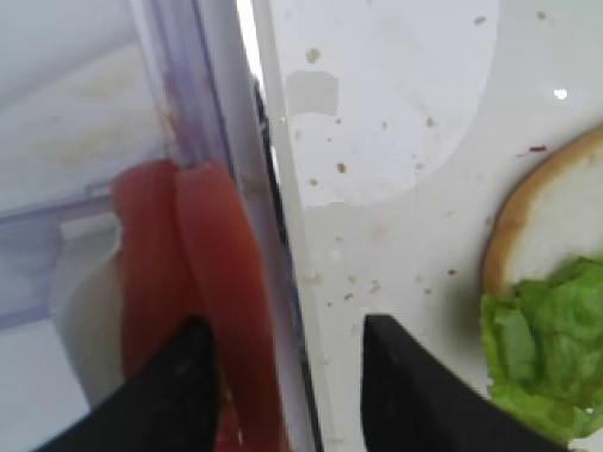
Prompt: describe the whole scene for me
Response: A blurry close-up looks down on a food prep area, with two dark gripper fingers at the bottom. On the left, red slices that look like tomato stand on edge in a clear container, next to a pale curved piece. On the right, a piece of bread with green leafy lettuce sits on a white surface dotted with small brown and red specks.

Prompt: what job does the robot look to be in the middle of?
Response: Probably assembling a sandwich

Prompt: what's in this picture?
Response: A gripper's dark fingers over red slices in a clear container, with bread and leafy greens on a speckled white surface to the right.

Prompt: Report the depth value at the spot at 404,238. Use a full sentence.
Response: From the lens, the spot at 404,238 is about 0.185 metres away.

